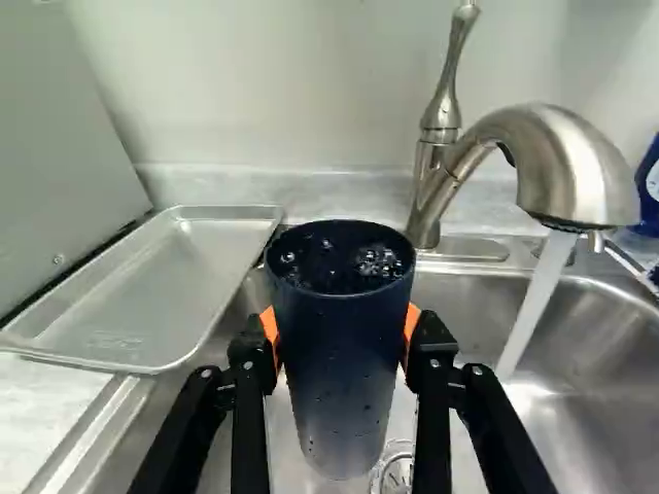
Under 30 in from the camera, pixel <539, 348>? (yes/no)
Yes.
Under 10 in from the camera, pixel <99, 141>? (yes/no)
No.
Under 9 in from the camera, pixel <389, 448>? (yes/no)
No.
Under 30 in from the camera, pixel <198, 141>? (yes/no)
Yes.
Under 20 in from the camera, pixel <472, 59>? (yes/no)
Yes.
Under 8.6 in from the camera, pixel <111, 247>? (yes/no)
No.
